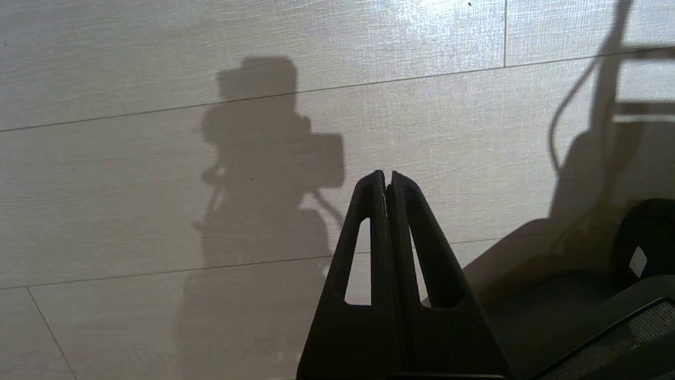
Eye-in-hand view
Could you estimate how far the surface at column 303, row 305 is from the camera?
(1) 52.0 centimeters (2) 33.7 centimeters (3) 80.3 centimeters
(1)
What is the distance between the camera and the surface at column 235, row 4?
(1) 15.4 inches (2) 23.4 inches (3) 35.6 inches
(1)
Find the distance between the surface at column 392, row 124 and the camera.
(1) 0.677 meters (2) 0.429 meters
(2)
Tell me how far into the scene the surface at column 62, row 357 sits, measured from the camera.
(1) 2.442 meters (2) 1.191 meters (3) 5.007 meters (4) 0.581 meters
(4)
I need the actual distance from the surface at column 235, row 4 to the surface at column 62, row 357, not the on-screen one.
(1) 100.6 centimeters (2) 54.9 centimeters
(2)
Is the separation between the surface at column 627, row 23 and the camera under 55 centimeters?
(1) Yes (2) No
(1)
